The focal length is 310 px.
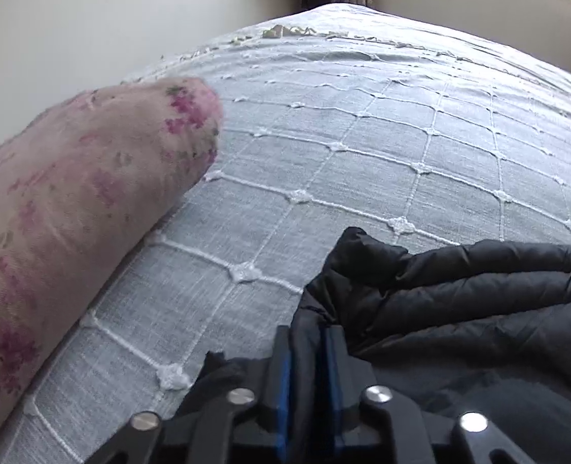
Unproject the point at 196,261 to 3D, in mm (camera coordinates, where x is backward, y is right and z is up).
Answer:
(-185, -54, -17)

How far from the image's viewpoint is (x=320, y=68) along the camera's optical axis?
0.437 meters

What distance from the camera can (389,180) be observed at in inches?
8.95

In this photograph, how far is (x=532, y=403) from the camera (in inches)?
3.60

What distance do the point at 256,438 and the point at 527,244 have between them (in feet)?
0.587

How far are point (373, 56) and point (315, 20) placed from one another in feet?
1.651

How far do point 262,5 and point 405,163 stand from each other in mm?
1947

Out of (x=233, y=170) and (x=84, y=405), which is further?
(x=233, y=170)

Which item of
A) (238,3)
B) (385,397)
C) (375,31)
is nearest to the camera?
(385,397)

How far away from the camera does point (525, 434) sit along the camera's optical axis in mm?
81

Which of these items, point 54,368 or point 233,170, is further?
point 233,170

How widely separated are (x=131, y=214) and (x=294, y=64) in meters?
0.410

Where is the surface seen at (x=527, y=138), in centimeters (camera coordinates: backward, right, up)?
(-28.4, 28.6, 12.2)

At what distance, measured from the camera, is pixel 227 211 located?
0.215 metres

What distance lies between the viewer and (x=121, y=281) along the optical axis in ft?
0.588

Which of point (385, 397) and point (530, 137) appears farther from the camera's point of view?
point (530, 137)

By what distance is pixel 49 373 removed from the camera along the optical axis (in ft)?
0.443

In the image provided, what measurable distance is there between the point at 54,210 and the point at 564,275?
0.943 feet

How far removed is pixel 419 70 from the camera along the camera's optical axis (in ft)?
1.433

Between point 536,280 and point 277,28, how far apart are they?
2.634 ft

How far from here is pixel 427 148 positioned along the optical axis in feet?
0.851

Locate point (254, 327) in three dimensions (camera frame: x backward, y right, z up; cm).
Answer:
(-15.2, -1.6, -4.7)

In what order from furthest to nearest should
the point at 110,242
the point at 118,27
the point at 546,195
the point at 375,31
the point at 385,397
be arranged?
1. the point at 118,27
2. the point at 375,31
3. the point at 546,195
4. the point at 110,242
5. the point at 385,397
